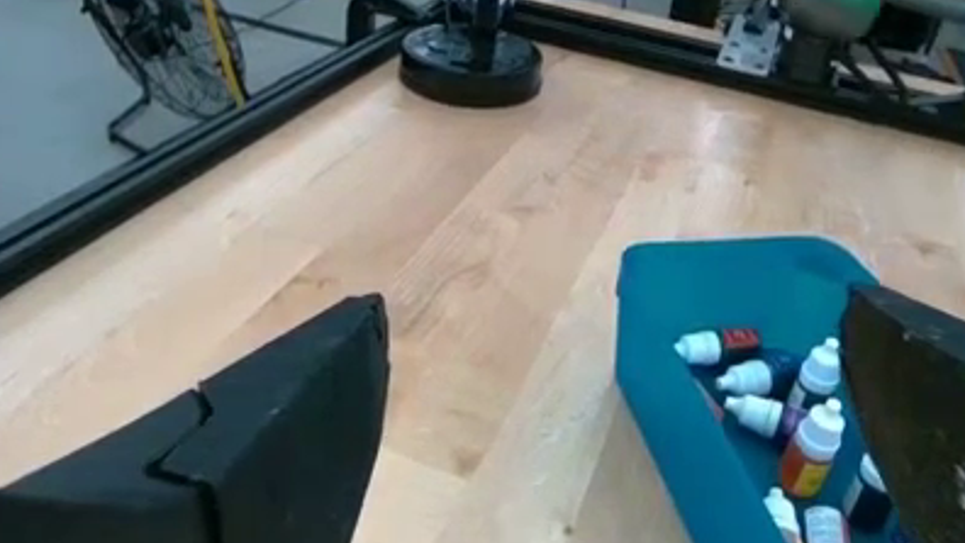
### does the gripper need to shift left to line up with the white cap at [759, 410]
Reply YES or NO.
NO

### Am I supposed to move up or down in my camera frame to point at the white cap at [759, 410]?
Down

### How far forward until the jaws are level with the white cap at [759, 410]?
0.213 m

